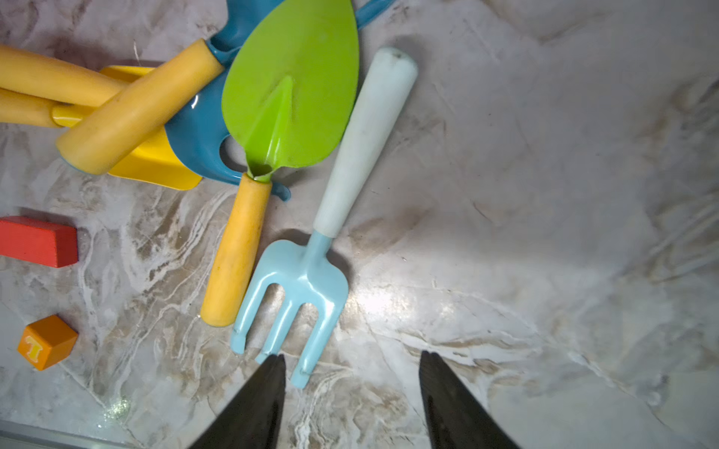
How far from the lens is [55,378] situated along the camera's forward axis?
0.237m

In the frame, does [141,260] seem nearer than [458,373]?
No

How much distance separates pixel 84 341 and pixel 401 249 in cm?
29.0

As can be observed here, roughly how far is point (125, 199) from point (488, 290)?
0.886 feet

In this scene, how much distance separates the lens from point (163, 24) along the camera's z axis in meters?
0.169

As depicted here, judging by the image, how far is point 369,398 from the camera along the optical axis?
0.606ft

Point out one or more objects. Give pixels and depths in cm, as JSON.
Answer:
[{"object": "yellow scoop", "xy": [152, 164], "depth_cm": 18.1}, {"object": "light-blue fork", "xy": [307, 279], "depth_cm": 16.3}, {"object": "green trowel", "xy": [292, 89], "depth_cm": 13.4}]

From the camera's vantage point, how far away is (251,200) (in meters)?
0.148

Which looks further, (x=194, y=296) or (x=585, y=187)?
(x=194, y=296)

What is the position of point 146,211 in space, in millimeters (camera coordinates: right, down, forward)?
(-159, -8, 193)

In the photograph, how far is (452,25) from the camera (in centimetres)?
14.0

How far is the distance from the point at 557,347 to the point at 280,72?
22.4 centimetres

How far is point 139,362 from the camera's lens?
0.711ft

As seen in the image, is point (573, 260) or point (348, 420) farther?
point (348, 420)

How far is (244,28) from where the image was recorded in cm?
14.9

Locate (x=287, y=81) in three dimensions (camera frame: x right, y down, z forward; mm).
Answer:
(-36, -70, 134)

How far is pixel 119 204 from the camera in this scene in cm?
19.6

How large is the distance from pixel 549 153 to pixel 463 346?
121 mm
